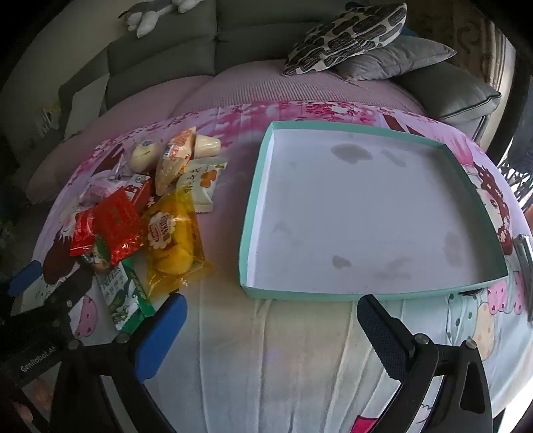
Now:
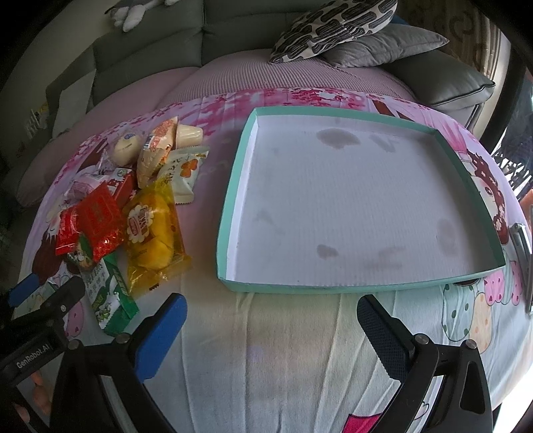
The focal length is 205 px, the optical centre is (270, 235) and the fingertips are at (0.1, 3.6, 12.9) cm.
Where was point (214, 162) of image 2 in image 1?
[233, 173]
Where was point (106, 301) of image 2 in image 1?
[124, 304]
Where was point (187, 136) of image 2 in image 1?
[205, 146]
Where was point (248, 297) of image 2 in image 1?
[266, 303]
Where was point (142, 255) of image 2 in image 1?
[163, 261]
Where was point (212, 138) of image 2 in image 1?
[229, 149]
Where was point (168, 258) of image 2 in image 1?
[188, 265]
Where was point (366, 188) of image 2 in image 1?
[378, 201]
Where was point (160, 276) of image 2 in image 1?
[180, 282]
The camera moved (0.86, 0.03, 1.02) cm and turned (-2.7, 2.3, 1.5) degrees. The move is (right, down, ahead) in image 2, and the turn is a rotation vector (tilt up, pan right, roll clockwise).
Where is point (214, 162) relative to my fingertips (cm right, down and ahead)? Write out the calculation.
In image 1: (233, 173)
Lens distortion: small
Corrected for the turn = (233, 173) rotated by (2.7, -2.3, -1.5) degrees = (222, 163)
Shift in x = 222 - 214 = 8 px, too small to triangulate
Estimated depth ~ 23.6 cm
Right of the camera ~ -6.9 cm
Down from the camera ~ -9.0 cm
From the fingertips = (right, down, depth) - fingertips = (-6.9, -9.0, 23.6) - (0.1, 3.6, 12.9) = (-7.0, -12.6, 10.7) cm
Would the fingertips close on that exact spot? no
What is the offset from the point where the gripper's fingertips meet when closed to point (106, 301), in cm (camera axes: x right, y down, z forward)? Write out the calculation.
In image 1: (124, 304)
Lens distortion: too large to triangulate
Estimated depth ~ 13.5 cm
Right of the camera ~ -14.9 cm
Down from the camera ~ 6.1 cm
From the fingertips = (right, down, depth) - fingertips = (-14.9, 6.1, 13.5) - (0.1, 3.6, 12.9) = (-15.0, 2.5, 0.6) cm
Would the fingertips close on that exact spot? no
